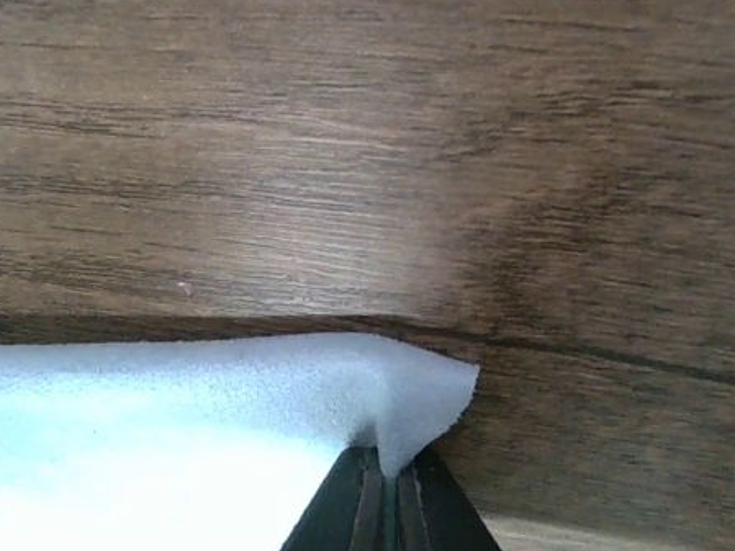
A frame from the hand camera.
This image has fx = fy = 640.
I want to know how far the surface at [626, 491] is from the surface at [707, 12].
2.4 inches
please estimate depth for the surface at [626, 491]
3.4 inches
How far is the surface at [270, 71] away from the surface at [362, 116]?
0.5 inches
